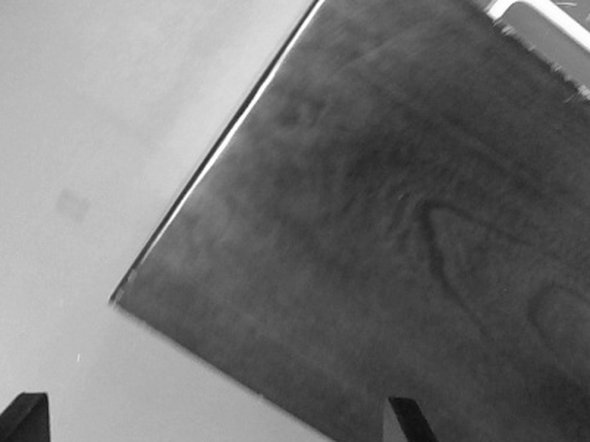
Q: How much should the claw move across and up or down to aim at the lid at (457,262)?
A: right by 126 mm, up by 9 mm
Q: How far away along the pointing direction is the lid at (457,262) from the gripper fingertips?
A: 165 mm
